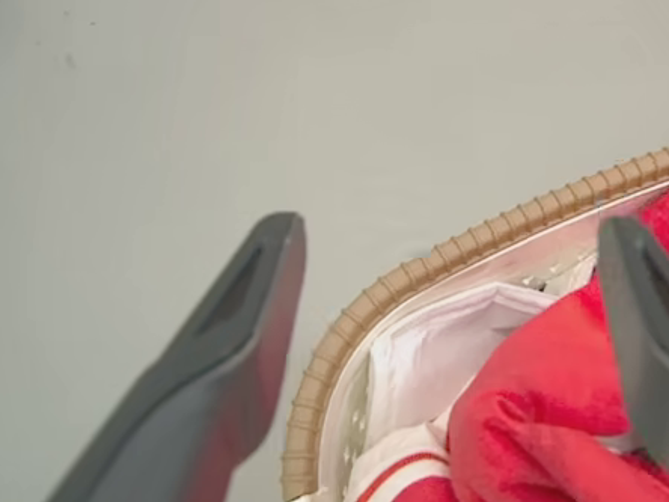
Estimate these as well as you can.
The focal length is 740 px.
What's the length of the vector from the surface at (x=0, y=495) to the surface at (x=397, y=237) (cm)?
=> About 23.9 cm.
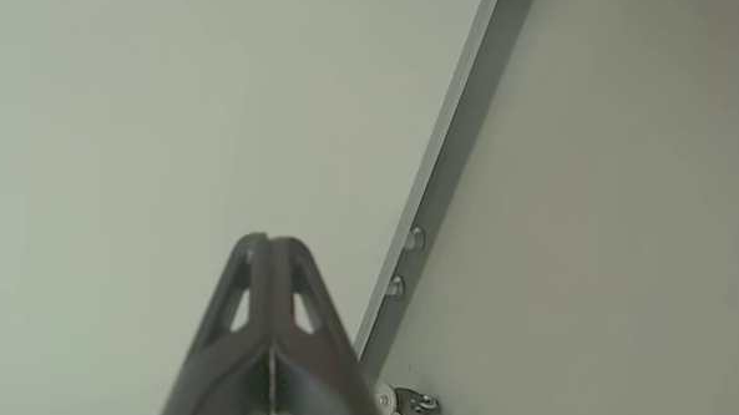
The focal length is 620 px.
What's the length of the vector from the surface at (x=46, y=167) to the surface at (x=145, y=312) (cm)?
=> About 25.4 cm.
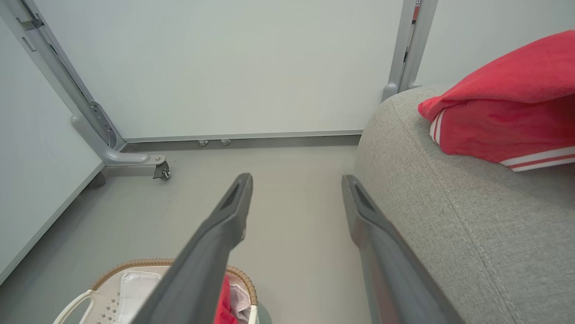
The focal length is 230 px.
What's the length of the vector from the surface at (x=315, y=28) to the surface at (x=268, y=194) (cm)?
=> About 47.0 cm.
